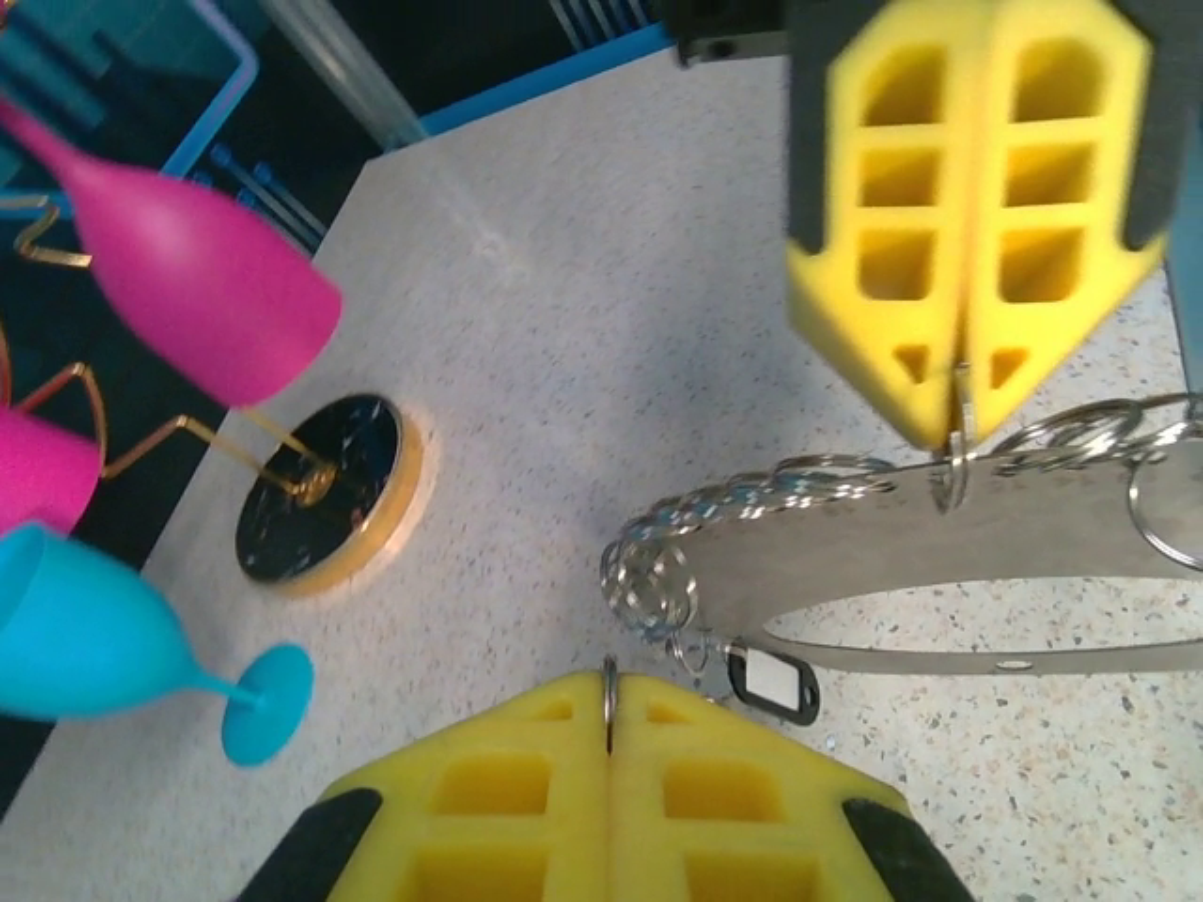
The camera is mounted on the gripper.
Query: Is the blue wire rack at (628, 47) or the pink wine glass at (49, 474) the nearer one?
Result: the pink wine glass
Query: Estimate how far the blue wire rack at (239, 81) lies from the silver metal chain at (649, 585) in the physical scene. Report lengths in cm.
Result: around 76.4 cm
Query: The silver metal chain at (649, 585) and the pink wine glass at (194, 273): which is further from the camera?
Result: the pink wine glass
